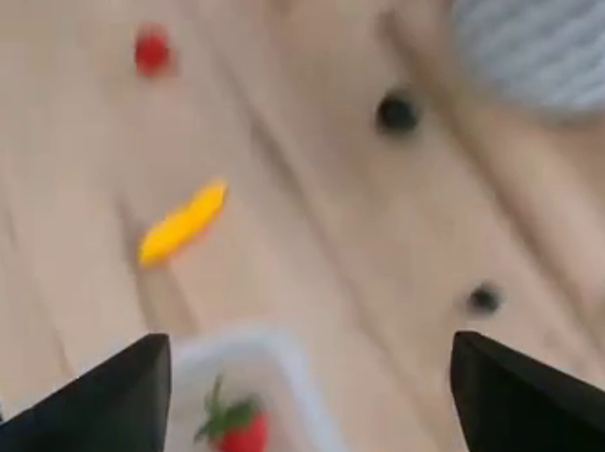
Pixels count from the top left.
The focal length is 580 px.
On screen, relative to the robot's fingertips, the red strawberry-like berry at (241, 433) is lower.
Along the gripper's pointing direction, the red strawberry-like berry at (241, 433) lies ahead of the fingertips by 14.9 centimeters.
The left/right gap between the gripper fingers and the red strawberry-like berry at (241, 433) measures 2.2 centimeters left.
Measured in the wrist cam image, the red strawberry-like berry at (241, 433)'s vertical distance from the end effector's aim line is 13.1 centimeters down.
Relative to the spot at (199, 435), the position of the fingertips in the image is higher.
